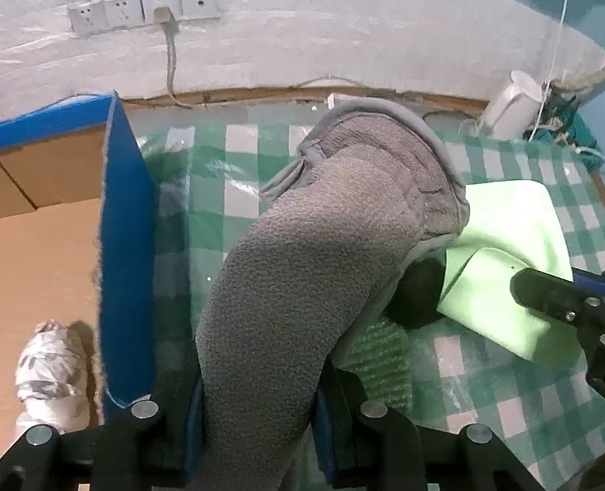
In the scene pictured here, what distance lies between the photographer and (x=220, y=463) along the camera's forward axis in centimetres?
8.3

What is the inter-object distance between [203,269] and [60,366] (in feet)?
0.407

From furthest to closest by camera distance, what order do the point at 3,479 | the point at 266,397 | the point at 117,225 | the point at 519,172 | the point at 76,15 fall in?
1. the point at 76,15
2. the point at 519,172
3. the point at 117,225
4. the point at 266,397
5. the point at 3,479

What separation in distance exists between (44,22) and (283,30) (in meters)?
0.551

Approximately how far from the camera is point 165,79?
0.763 m

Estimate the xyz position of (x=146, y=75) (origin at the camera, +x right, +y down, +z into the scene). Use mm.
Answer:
(-369, -421, 740)

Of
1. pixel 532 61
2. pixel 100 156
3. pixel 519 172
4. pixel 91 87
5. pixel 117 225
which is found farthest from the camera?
pixel 532 61

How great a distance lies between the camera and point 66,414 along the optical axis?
0.538 ft

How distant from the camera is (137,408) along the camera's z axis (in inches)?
2.73

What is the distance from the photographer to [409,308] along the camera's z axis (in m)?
0.266

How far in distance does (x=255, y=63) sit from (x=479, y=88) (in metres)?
0.686

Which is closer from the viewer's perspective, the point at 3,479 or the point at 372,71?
the point at 3,479

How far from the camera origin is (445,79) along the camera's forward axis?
35.50 inches

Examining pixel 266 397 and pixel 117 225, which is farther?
pixel 117 225

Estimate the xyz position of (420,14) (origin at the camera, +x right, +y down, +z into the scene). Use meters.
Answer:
(0.306, -0.554, 0.699)

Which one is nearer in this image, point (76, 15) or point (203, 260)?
point (203, 260)

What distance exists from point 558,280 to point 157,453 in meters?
0.166

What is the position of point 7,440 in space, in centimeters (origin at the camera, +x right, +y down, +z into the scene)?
(-22.3, 15.5, 17.4)

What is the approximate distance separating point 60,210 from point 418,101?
3.206 ft

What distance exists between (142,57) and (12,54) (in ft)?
1.122

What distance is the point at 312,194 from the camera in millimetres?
101

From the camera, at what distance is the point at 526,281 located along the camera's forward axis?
0.148 m

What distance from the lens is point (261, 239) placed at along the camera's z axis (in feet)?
0.310
